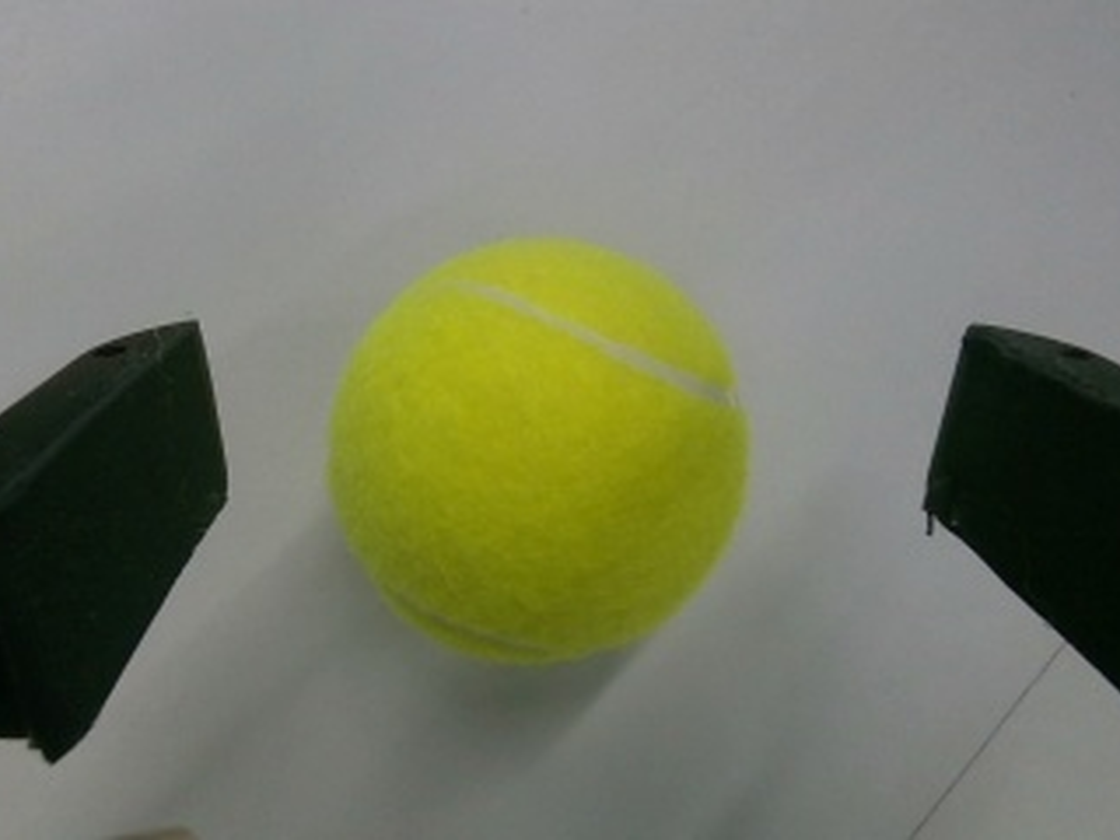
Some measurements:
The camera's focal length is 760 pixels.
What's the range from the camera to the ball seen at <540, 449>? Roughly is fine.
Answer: Close to 9cm.
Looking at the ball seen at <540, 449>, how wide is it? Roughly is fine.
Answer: Somewhere near 6cm.
